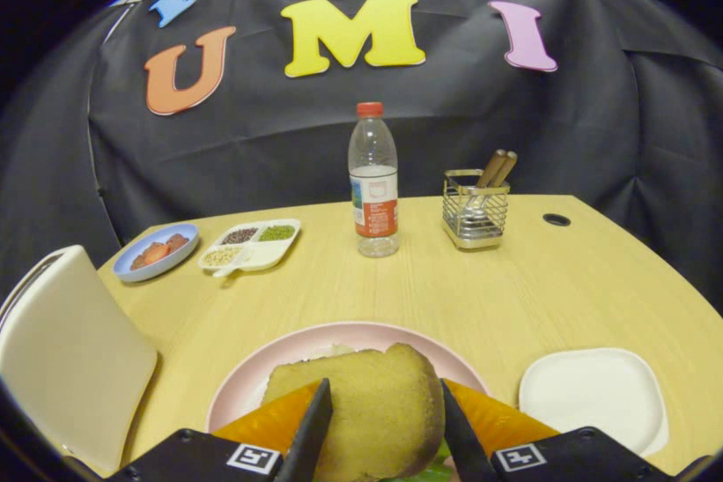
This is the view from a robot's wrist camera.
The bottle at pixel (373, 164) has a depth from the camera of 339 millimetres.
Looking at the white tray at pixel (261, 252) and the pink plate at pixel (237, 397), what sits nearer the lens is the pink plate.
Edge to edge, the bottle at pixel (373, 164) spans 61 millimetres.
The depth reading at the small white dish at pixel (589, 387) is 181 millimetres.
